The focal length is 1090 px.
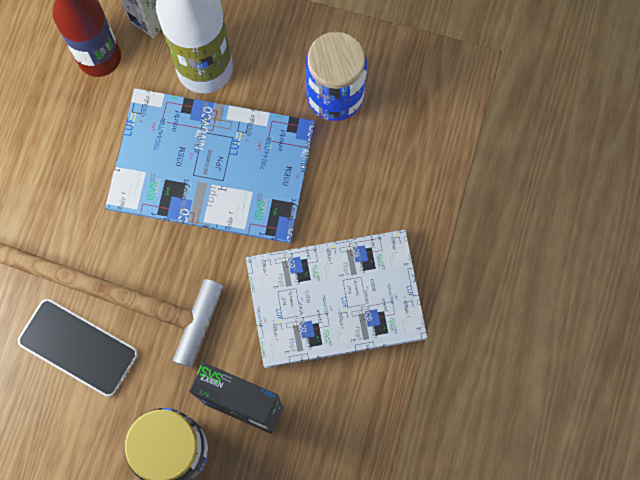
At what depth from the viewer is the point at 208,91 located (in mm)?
1458

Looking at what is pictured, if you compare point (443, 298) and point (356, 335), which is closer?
point (356, 335)

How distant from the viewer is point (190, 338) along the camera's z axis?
1.359 metres

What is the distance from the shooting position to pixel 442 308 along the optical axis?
225.2cm

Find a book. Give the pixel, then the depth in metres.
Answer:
(211,166), 1.427 metres

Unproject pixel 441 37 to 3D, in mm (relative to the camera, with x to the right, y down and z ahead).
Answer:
(164, -274, 1481)

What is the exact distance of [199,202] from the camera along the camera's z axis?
141.6cm

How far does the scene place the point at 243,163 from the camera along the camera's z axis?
1428mm

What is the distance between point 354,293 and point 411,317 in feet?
0.255

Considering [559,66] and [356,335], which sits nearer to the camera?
[356,335]

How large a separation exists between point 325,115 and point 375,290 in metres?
0.241

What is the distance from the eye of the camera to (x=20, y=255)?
1.385 m

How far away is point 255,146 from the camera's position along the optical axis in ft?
4.704

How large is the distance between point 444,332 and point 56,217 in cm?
103.6

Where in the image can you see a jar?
(166,446)

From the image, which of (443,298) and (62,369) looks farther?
(443,298)

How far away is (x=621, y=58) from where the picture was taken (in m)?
2.380

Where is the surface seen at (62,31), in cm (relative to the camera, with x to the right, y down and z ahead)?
(-31.5, -25.5, 133.8)

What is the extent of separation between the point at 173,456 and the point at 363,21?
63.6 cm
